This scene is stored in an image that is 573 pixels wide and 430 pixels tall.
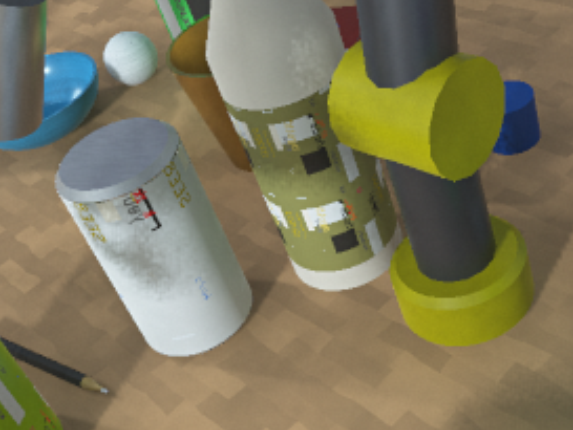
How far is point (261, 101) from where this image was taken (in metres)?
0.465

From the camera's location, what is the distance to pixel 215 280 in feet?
1.687

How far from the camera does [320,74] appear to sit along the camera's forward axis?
463 mm

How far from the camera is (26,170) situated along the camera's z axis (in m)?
0.750

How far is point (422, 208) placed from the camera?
1.454 feet
